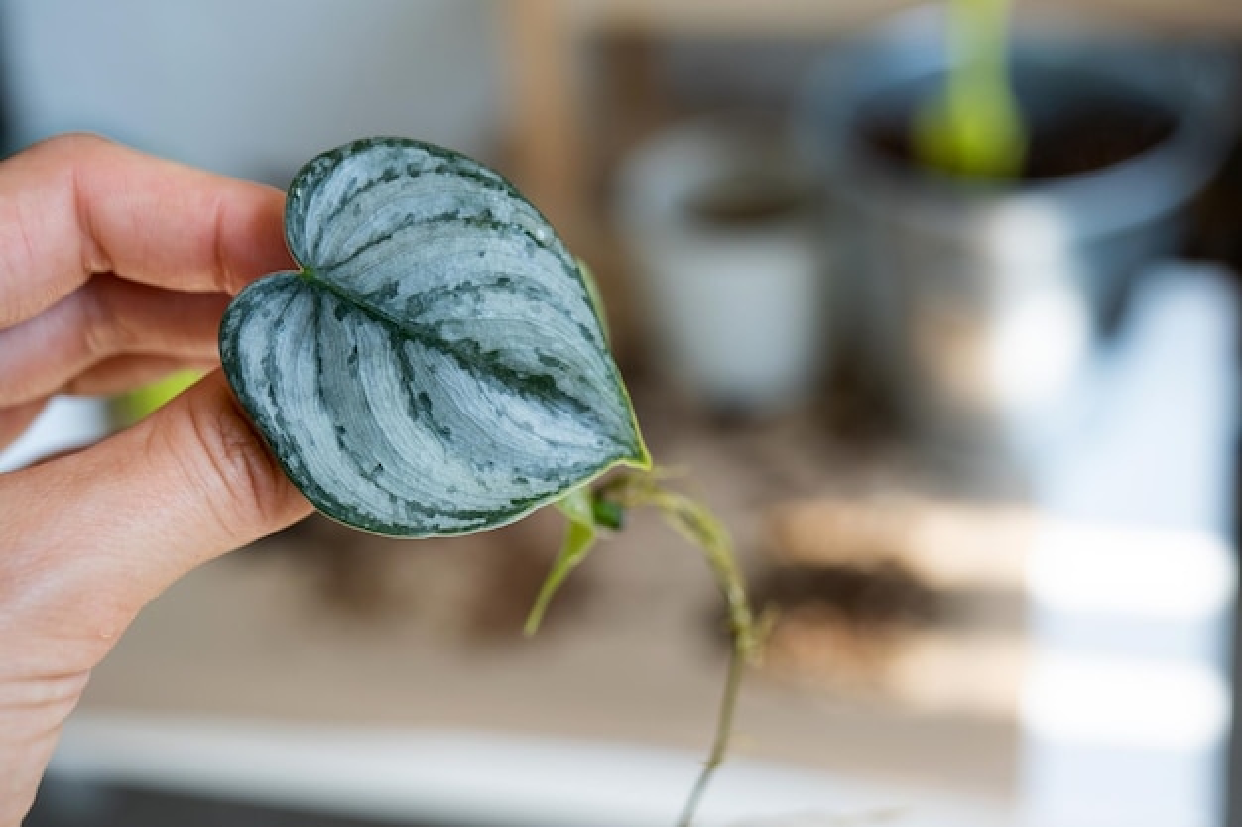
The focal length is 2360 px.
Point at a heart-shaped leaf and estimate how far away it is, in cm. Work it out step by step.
Pixel: (427, 350)
Opposite edges: (292, 183), (558, 496)
Apparent size = √((558 − 292)² + (496 − 183)²) = 411 px
True size ≈ 5.7 cm
Depth = focal length × true size ÷ apparent size = 2360 × 5.7 ÷ 411 = 32.7 cm
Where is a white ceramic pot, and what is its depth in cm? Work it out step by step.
Pixel: (729, 262)
Opposite edges: (693, 123), (764, 413)
Apparent size = √((764 − 693)² + (413 − 123)²) = 299 px
True size ≈ 10.6 cm
Depth = focal length × true size ÷ apparent size = 2360 × 10.6 ÷ 299 = 83.7 cm
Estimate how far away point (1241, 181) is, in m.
0.88
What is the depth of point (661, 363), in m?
0.88
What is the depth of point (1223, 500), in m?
0.63
